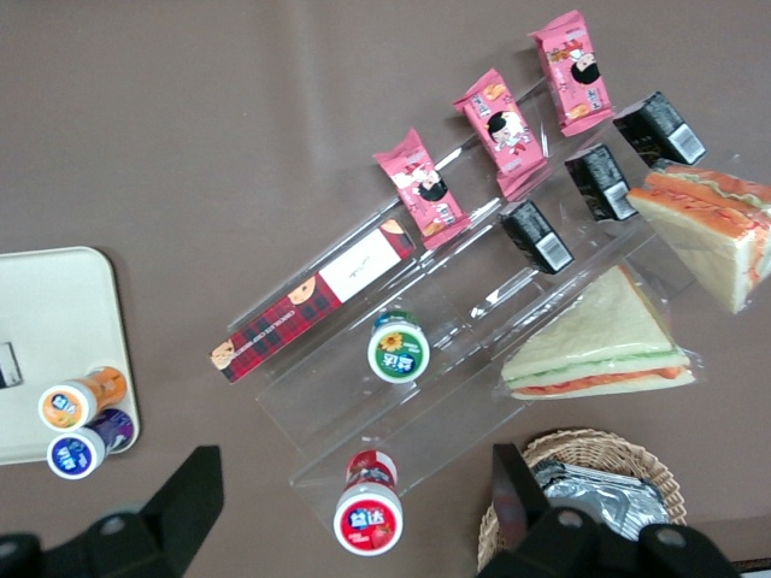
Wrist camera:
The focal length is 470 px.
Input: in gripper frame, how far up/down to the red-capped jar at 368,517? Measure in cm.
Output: 15.3 cm down
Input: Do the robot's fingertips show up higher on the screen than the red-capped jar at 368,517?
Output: yes
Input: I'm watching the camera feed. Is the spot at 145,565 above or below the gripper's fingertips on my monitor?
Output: below
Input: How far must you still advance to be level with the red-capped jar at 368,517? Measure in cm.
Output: 19.2 cm
